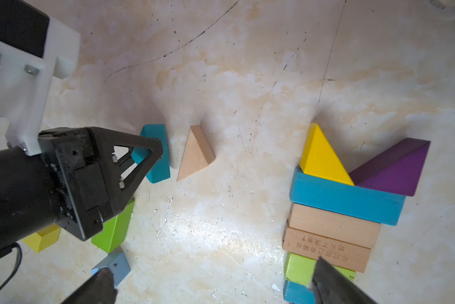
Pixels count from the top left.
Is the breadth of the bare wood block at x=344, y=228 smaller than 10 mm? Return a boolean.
false
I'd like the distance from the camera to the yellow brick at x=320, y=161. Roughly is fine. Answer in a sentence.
In camera coordinates, the yellow brick at x=320, y=161 has a depth of 18 cm.
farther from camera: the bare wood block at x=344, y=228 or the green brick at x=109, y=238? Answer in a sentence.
Of the bare wood block at x=344, y=228 and the green brick at x=109, y=238, the camera is farther from the green brick.
